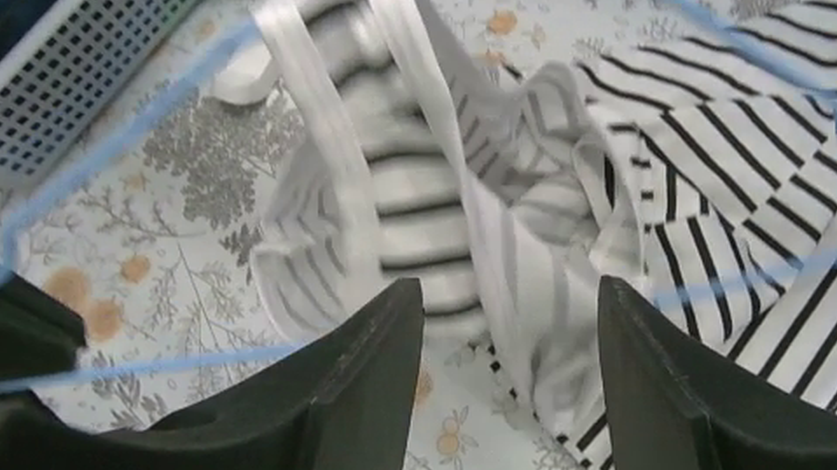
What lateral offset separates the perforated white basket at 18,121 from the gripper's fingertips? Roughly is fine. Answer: 33 centimeters left.
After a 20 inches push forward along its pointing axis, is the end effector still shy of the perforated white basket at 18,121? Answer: No.
